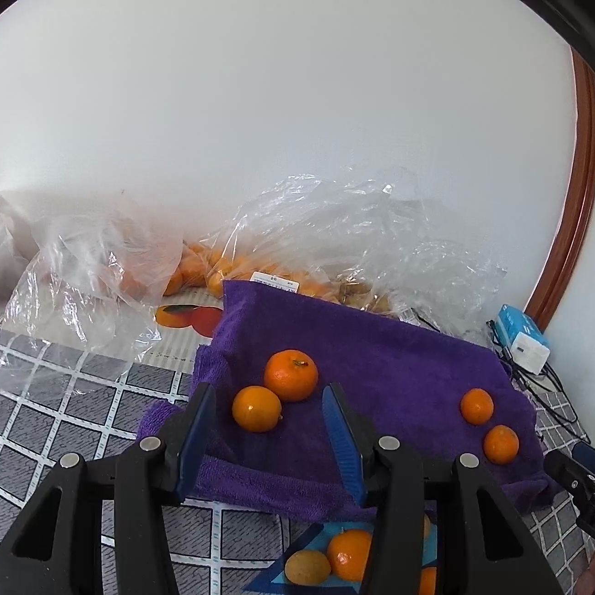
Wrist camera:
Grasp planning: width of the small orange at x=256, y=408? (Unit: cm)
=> I'd put it at 3.4 cm.
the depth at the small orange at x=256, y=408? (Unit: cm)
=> 18.0 cm from the camera.
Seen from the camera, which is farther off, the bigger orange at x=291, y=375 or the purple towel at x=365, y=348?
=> The purple towel.
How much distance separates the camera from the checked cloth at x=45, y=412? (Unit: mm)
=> It's roughly 154 mm from the lens.
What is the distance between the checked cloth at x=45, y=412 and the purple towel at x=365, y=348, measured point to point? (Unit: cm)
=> Estimated: 31.0 cm.
